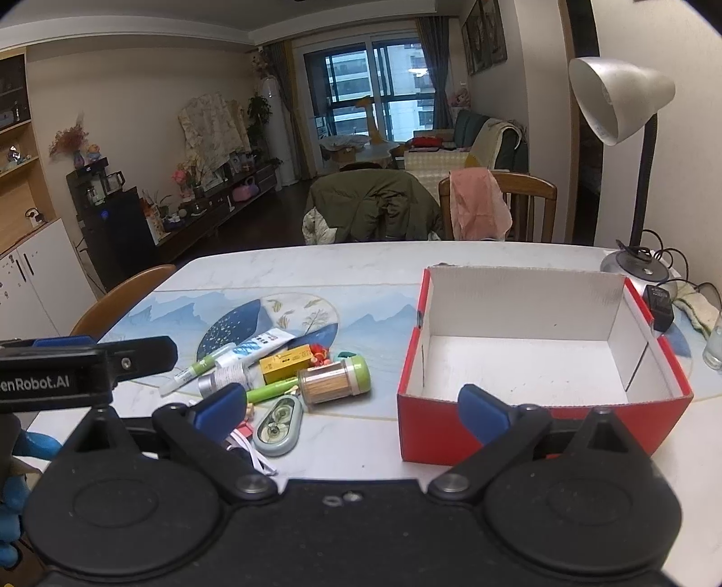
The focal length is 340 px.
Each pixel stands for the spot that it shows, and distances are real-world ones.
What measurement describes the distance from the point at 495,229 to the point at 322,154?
14.508ft

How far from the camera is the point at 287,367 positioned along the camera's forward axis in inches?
16.85

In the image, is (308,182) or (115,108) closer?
(115,108)

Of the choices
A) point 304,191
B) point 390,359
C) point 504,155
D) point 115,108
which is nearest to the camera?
point 390,359

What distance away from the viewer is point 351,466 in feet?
1.073

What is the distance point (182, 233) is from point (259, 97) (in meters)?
2.558

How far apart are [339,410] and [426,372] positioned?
0.120 meters

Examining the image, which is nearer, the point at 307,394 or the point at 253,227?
the point at 307,394

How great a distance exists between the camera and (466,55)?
3.165 meters

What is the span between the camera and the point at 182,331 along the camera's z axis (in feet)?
1.944

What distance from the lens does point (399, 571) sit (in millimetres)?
37

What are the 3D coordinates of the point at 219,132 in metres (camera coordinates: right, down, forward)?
(-1.638, -2.125, 3.435)

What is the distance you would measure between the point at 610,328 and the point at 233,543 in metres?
0.515

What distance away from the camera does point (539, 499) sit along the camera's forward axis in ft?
0.154

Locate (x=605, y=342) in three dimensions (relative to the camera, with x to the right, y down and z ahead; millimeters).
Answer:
(369, 48, 392)

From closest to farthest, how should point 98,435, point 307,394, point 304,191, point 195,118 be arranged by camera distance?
point 98,435
point 307,394
point 195,118
point 304,191

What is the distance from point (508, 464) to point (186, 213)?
356.9 centimetres

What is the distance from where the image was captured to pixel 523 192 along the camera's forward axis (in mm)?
1097

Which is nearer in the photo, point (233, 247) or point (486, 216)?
point (486, 216)

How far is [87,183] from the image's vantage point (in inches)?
73.94

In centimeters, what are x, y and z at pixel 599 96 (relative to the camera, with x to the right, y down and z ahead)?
(37.9, -33.0, 33.8)

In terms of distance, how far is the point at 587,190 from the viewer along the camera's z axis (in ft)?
9.265

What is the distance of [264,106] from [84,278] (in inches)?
139.75
